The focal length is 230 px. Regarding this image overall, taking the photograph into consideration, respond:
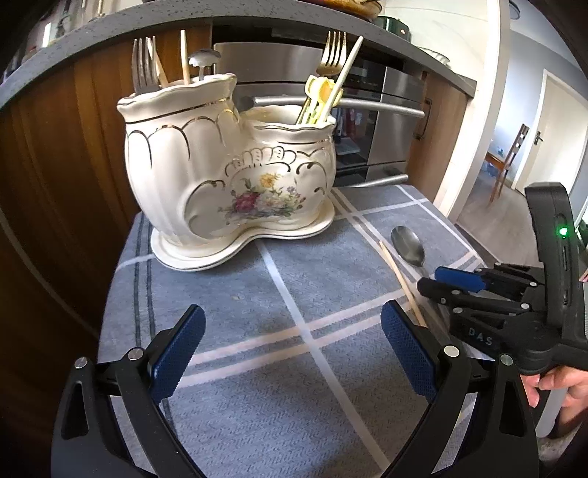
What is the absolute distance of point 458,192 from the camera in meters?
0.857

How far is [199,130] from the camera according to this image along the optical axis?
109 mm

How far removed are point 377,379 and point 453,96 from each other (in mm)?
958

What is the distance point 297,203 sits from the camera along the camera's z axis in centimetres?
17.7

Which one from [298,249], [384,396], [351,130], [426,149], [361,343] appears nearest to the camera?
[384,396]

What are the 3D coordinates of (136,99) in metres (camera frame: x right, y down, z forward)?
(-0.087, -0.080, 0.083)

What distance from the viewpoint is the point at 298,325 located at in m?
0.163

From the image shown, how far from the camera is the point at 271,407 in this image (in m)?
0.116

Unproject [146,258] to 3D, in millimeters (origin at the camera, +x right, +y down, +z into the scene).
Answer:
(-150, 16, 193)

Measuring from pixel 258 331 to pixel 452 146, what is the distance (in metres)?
1.092

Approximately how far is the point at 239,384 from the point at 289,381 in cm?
3.3

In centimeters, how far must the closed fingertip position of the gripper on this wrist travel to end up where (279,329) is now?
4.2

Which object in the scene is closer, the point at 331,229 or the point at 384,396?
the point at 384,396

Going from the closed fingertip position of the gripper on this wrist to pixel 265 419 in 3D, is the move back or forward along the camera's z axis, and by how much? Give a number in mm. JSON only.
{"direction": "back", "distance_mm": 21}

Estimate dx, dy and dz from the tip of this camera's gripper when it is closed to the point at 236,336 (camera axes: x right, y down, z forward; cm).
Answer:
(-4.2, 3.3, 2.1)

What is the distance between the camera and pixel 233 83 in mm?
115

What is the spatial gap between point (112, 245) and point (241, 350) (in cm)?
37.0

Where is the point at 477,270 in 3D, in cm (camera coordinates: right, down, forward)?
(17.4, 2.6, 16.2)

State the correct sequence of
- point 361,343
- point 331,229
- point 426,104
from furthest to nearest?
point 426,104
point 331,229
point 361,343

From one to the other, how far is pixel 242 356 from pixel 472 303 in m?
0.169

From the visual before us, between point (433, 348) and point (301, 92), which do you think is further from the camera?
point (301, 92)

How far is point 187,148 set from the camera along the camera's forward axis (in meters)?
0.110

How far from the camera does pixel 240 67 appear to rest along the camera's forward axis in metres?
0.269

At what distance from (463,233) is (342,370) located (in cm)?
139.8

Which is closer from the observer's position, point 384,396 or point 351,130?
point 384,396

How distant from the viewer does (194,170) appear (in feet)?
0.390

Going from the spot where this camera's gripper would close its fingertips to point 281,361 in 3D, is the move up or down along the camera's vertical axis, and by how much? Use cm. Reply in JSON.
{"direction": "down", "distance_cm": 4.7}
